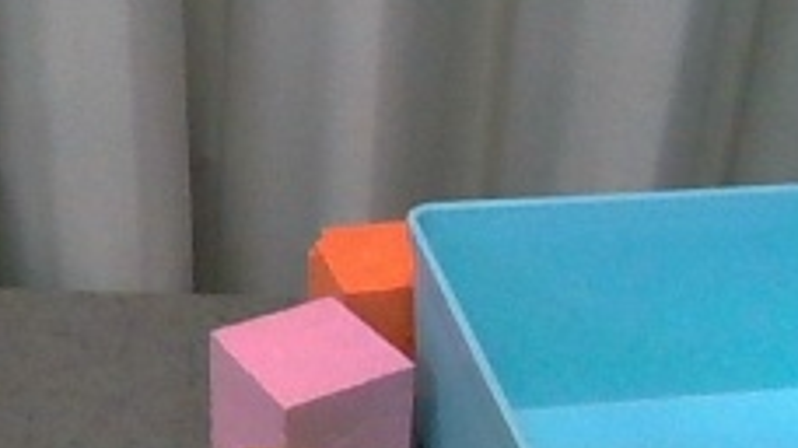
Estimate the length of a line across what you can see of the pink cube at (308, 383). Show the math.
Actual size ~ 7.6 cm
Edges: (212, 387), (412, 379)
Size in pixels = sqrt((412 - 212)**2 + (387 - 379)**2) = 200 px
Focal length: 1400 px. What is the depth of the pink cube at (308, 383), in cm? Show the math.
Depth = focal length * actual size / size in pixels = 1400 * 7.6 / 200 = 53.2 cm
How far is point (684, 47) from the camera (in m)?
0.635
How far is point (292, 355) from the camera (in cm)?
52.8
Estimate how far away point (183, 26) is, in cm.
65.2
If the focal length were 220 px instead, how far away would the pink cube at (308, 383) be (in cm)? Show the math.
Depth = focal length * actual size / size in pixels = 220 * 7.6 / 200 = 8.4 cm
